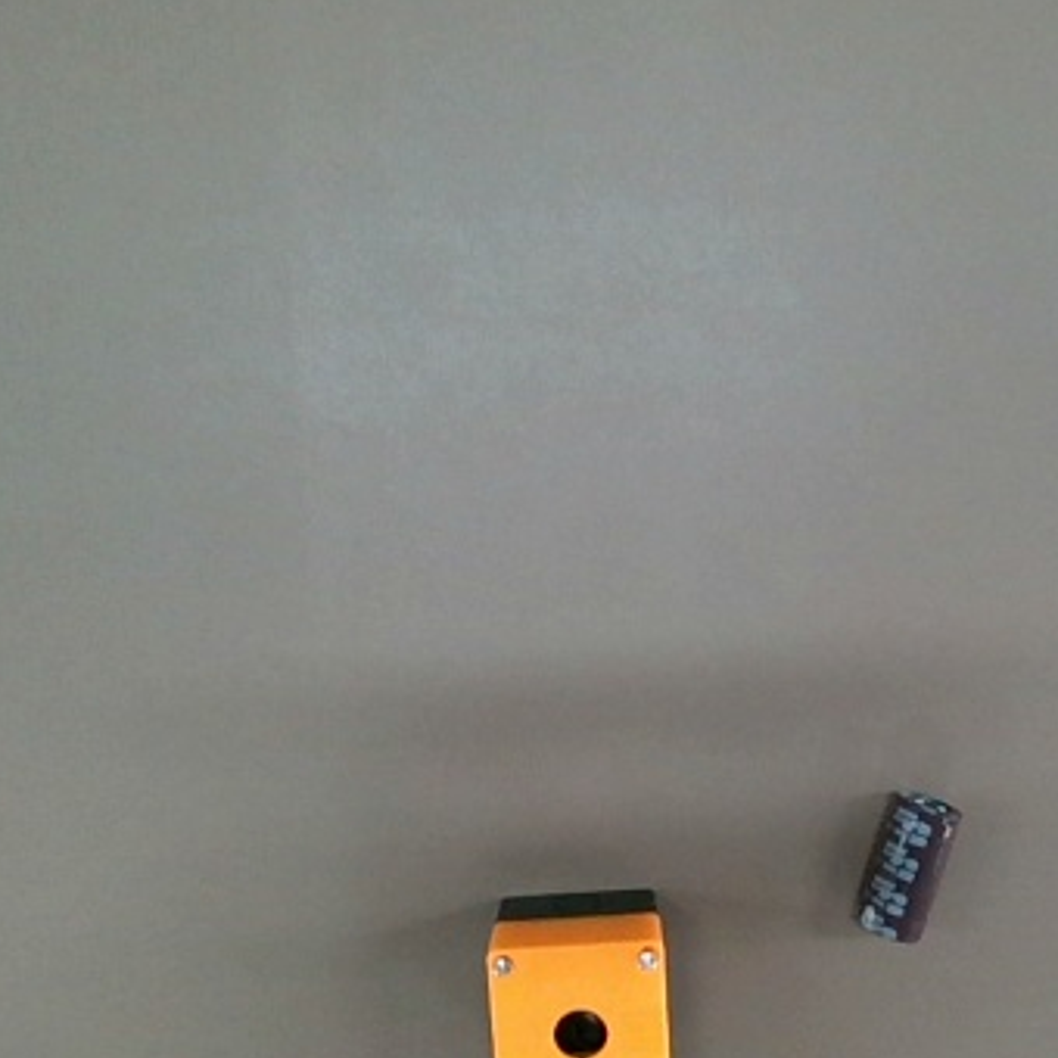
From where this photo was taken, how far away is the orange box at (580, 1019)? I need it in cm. About 51 centimeters.
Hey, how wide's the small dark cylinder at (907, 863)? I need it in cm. About 3 centimeters.
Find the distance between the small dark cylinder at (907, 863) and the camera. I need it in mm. About 525 millimeters.
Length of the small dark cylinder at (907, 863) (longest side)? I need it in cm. About 7 centimeters.
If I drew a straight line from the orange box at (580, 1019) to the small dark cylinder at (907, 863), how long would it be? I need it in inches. About 6 inches.
